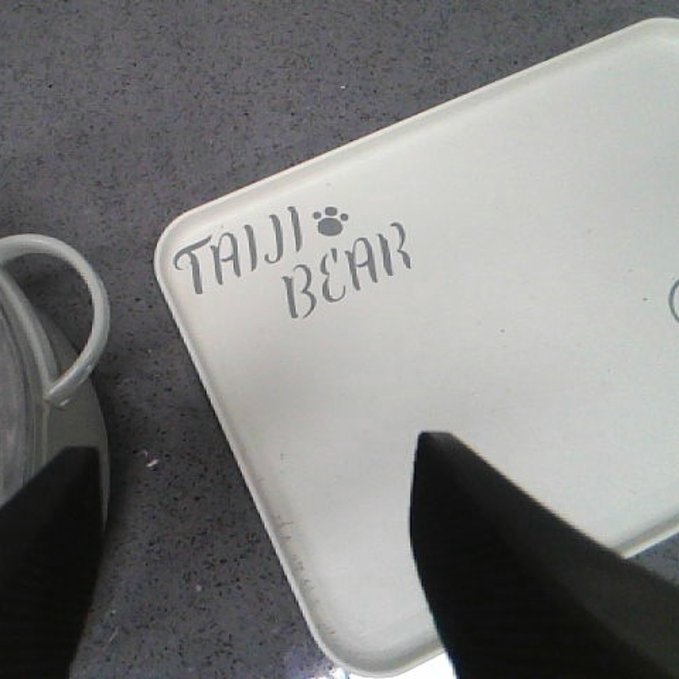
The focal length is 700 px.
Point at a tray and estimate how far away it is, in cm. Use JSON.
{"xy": [490, 272], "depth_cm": 39.8}
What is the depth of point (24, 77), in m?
0.454
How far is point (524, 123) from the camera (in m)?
0.428
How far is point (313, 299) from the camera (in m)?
0.395
